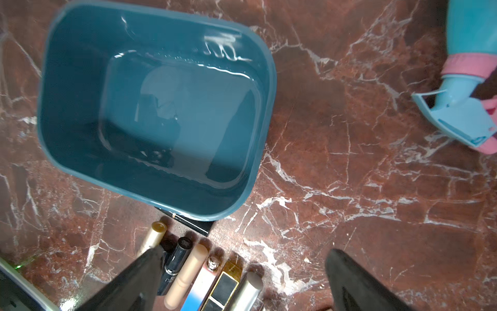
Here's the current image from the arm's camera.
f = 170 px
gripper aim correction toward the dark lipstick tube seen at (172,269) (cm; count left and up as positive)	+9.3, -13.2
tool tip to the dark lipstick tube seen at (172,269) along axis (cm)	7.6
